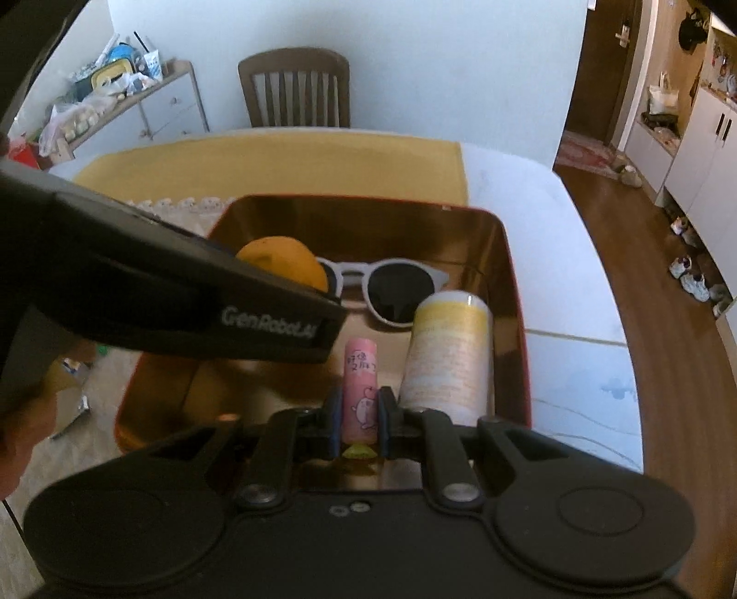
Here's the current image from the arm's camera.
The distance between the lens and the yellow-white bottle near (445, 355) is 15.3 centimetres.
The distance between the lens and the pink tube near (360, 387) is 13.7 centimetres.
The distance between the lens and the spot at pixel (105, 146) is 63.8 centimetres.
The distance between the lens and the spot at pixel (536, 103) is 82.4 centimetres.
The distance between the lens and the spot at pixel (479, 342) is 15.8 centimetres.
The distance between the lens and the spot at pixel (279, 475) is 6.2 centimetres.
